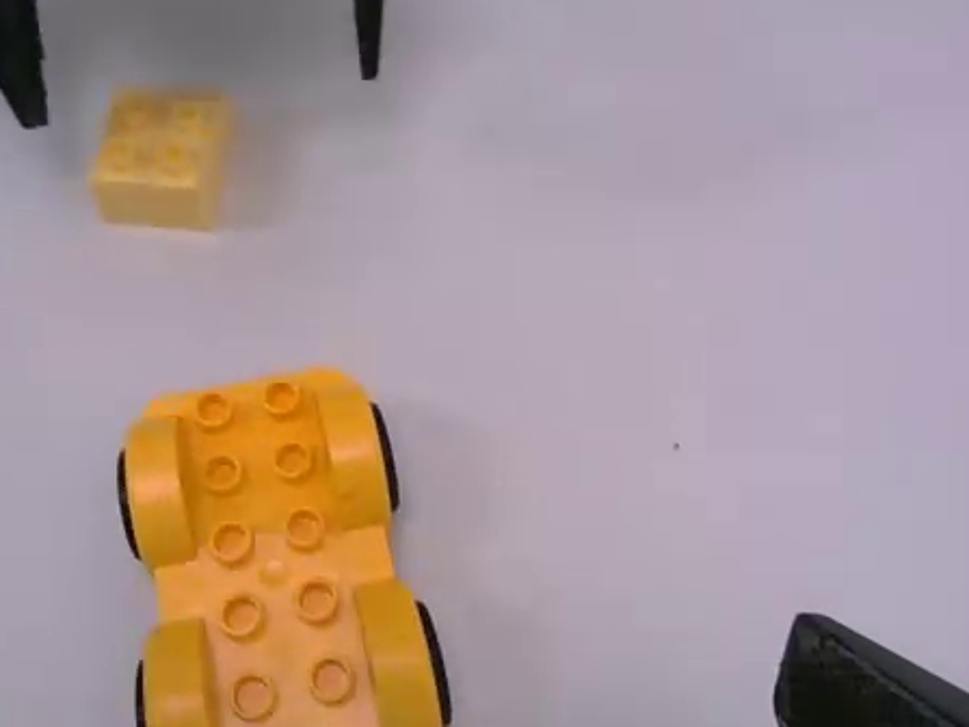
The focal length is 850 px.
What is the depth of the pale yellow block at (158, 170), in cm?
24.9
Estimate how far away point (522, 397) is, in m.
0.22
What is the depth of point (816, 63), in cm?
28.6
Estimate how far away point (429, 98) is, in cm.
27.6
